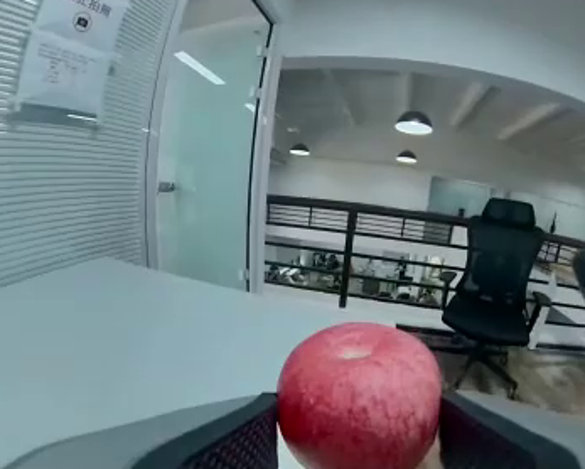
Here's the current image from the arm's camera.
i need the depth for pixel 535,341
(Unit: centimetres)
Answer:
about 131.2 centimetres
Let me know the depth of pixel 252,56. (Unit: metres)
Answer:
about 1.833 metres
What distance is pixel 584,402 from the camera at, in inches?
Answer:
about 27.3 inches
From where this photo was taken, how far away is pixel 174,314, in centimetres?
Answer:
about 52.3 centimetres
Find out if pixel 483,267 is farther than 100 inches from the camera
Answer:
nope
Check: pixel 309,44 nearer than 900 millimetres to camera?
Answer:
nope
